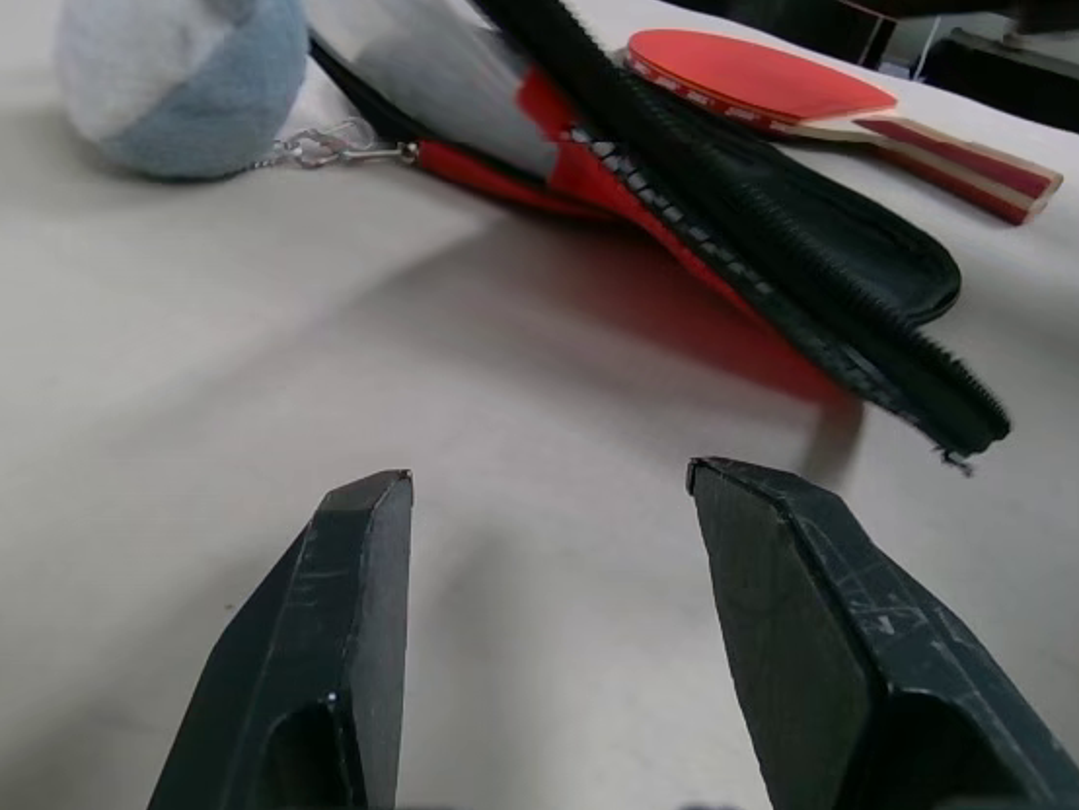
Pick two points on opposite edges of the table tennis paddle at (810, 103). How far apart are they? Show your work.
Real span ≈ 22.0 cm
Opposite edges: (631, 37), (1052, 194)
Span in pixels = √((1052 - 631)² + (194 - 37)²) = 449 px
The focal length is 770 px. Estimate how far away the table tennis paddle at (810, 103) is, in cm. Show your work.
Depth = focal length × real span / span in pixels = 770 × 22.0 / 449 = 37.7 cm
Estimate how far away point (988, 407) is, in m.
0.14
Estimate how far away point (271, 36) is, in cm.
21.1
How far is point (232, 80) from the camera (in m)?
0.21
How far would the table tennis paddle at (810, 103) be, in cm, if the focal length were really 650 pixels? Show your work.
Depth = focal length × real span / span in pixels = 650 × 22.0 / 449 = 31.8 cm
